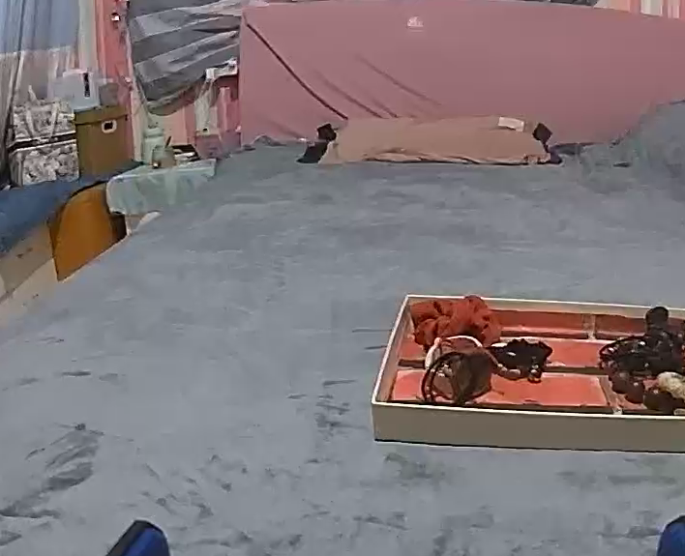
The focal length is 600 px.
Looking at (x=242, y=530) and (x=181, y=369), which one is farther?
(x=181, y=369)

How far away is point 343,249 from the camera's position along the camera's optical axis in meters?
0.942

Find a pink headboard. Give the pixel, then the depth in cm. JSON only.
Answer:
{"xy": [496, 71], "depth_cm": 195.5}

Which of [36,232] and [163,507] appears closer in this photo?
[163,507]

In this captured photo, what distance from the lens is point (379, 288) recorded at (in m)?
0.776

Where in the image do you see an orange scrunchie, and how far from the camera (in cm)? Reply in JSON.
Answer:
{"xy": [453, 319], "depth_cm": 57.7}

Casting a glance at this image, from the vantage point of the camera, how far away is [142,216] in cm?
203.6

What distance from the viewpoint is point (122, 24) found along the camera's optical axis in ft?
7.090

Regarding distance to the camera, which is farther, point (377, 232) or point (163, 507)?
point (377, 232)

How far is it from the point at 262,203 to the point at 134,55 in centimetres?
134.1

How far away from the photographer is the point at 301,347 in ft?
2.052

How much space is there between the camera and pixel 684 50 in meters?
1.825

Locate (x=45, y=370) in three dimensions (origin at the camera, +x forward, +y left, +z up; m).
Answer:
(0.593, 0.329, -0.092)

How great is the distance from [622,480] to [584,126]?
1.807m

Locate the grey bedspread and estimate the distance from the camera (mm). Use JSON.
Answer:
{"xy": [312, 535], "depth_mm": 362}

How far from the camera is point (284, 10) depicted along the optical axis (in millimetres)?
2026

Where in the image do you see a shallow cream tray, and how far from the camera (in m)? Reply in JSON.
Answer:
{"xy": [564, 433], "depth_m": 0.421}

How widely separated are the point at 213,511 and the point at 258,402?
0.147 m

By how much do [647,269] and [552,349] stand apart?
0.348m

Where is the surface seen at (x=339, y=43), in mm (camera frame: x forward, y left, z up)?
(2019, 28, 837)

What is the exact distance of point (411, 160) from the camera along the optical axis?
1725 mm

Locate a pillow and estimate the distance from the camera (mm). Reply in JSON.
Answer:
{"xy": [438, 143], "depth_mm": 1836}
